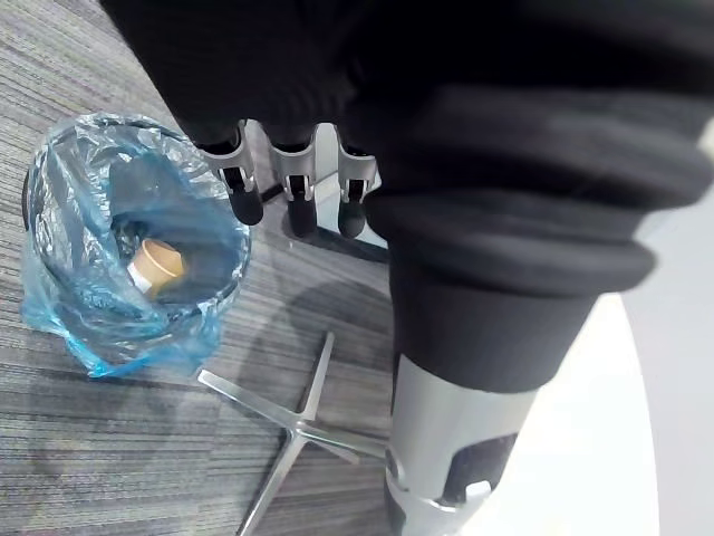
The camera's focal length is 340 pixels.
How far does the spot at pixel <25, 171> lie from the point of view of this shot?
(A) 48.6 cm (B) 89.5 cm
(A) 48.6 cm
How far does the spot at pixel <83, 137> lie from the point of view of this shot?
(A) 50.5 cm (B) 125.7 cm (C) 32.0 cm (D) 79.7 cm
(C) 32.0 cm
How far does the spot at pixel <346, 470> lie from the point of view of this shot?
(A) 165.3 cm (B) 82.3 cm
(B) 82.3 cm
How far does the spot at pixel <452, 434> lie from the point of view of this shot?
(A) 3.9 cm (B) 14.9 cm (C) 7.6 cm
(C) 7.6 cm
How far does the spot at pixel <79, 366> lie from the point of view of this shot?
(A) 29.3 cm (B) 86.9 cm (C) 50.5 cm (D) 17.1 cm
(C) 50.5 cm
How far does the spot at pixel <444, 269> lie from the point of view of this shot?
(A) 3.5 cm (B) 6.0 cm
(B) 6.0 cm
